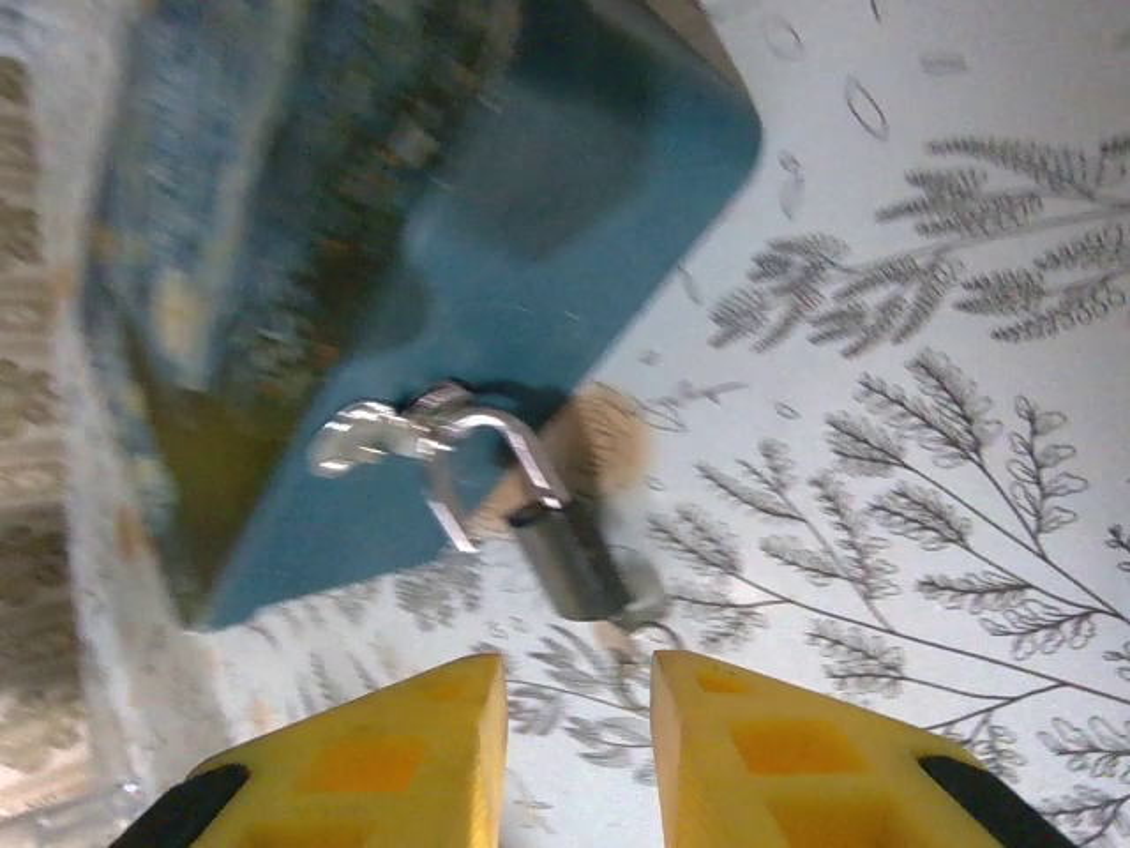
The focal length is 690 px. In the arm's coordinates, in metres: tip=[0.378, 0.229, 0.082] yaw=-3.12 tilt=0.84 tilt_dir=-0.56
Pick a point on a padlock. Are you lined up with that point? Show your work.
Padlock: at (576, 552)
Where the gripper would land if lowered straight down: (797, 586)
Offset right in the picture: about -0.045 m
Offset up in the picture: about 0.005 m
Picture right, in the arm's axes = (cos(yaw), sin(yaw)) = (cos(-3.12), sin(-3.12)) = (-1.000, -0.022)
Picture up, in the arm's axes = (-sin(yaw), cos(yaw)) = (0.022, -1.000)
Move = offset right * picture right + offset up * picture up = -0.045 * (-1.000, -0.022) + 0.005 * (0.022, -1.000) = (0.045, -0.004) m
Goal = tip + move = (0.378, 0.229) + (0.045, -0.004) = (0.423, 0.225) m
Length of the move = sqrt(0.045^2 + (-0.004)^2) = 0.045 m
Lined up (within 0.02 m)? 0.045 >= 0.02, so no
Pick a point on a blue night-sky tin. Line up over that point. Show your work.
Blue night-sky tin: at (442, 265)
Where the gripper would land if lowered straight down: (797, 586)
Offset right in the picture: about -0.029 m
Offset up in the picture: about 0.062 m
Picture right, in the arm's axes = (cos(yaw), sin(yaw)) = (cos(-3.12), sin(-3.12)) = (-1.000, -0.022)
Picture up, in the arm's axes = (-sin(yaw), cos(yaw)) = (0.022, -1.000)
Move = offset right * picture right + offset up * picture up = -0.029 * (-1.000, -0.022) + 0.062 * (0.022, -1.000) = (0.030, -0.061) m
Goal = tip + move = (0.378, 0.229) + (0.030, -0.061) = (0.408, 0.168) m
Length of the move = sqrt(0.030^2 + (-0.061)^2) = 0.068 m
Lined up to begin with (within 0.02 m)? 0.068 >= 0.02, so no
